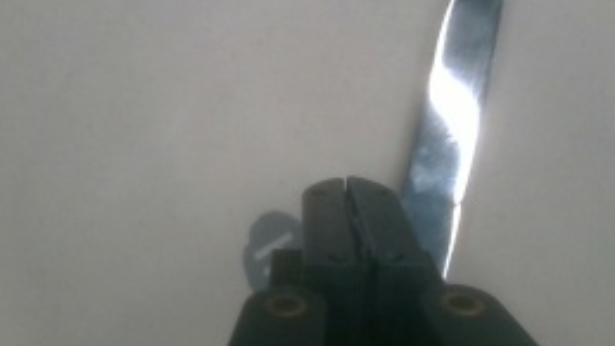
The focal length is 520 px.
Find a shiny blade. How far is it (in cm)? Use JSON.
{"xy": [457, 77], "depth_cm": 13.3}
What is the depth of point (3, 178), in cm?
13.2
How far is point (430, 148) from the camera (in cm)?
13.0
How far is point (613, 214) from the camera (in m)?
0.125
